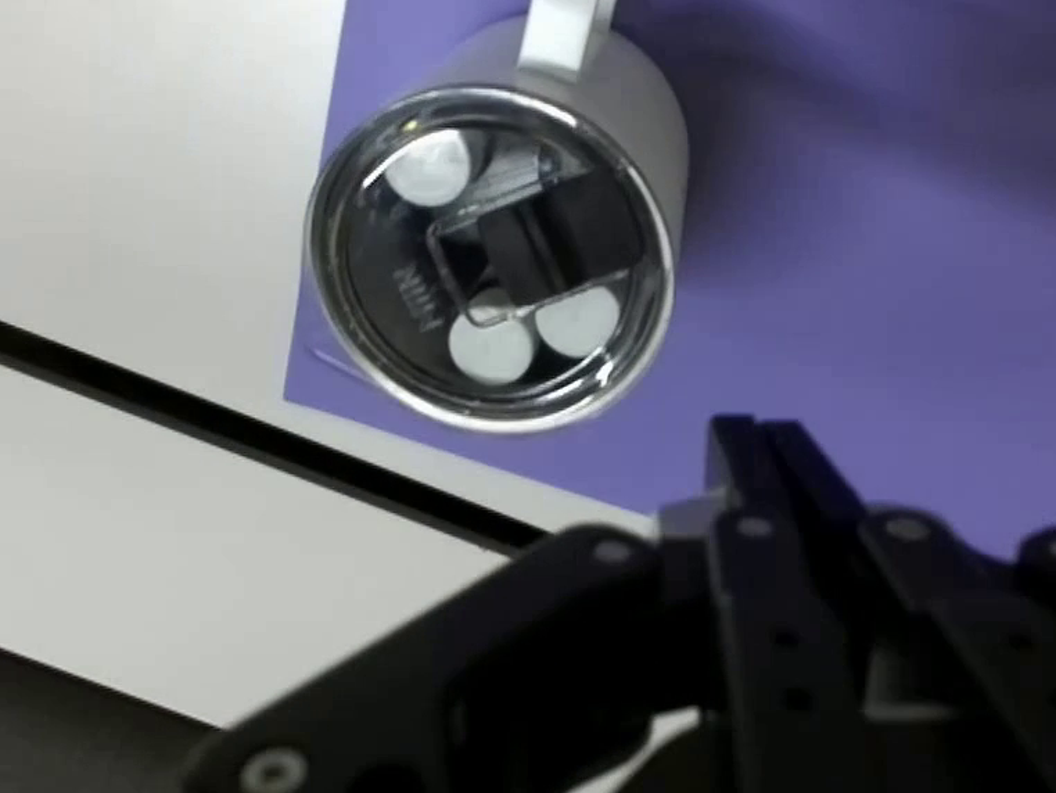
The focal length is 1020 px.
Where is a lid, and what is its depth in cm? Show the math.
Location: (487, 232)
Opposite edges: (410, 97), (571, 419)
Size in the image = √((571 - 410)² + (419 - 97)²) = 360 px
Physical size ≈ 8.5 cm
Depth = focal length · physical size / size in the image = 1020 · 8.5 / 360 = 24.1 cm
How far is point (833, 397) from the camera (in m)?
0.348
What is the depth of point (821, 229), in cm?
32.0
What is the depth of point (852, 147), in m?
0.307
